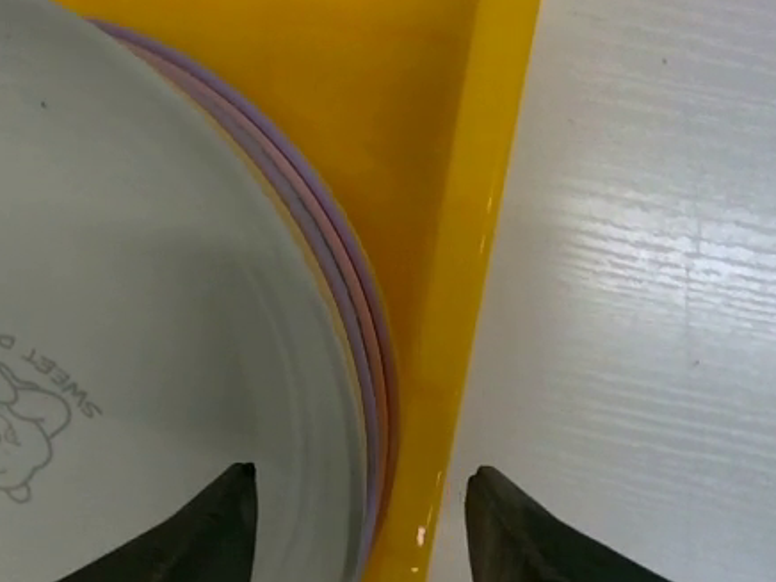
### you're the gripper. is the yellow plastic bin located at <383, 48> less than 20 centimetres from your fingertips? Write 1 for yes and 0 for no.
1

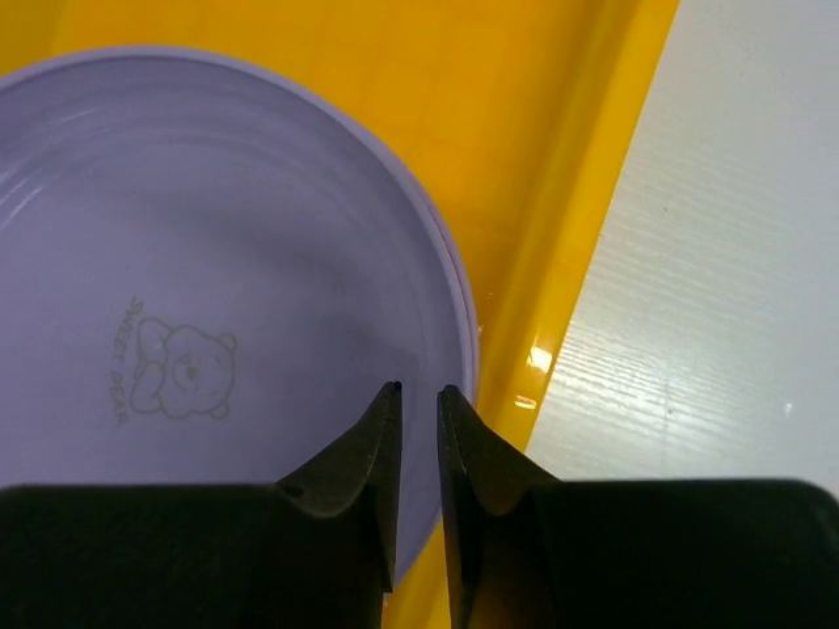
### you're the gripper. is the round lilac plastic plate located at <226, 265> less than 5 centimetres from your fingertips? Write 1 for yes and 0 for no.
0

